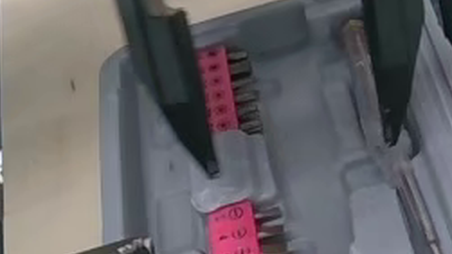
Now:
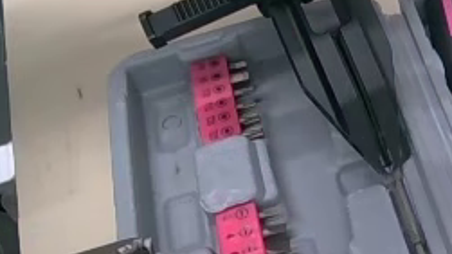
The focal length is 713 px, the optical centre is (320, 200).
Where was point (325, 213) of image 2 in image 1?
[326, 214]
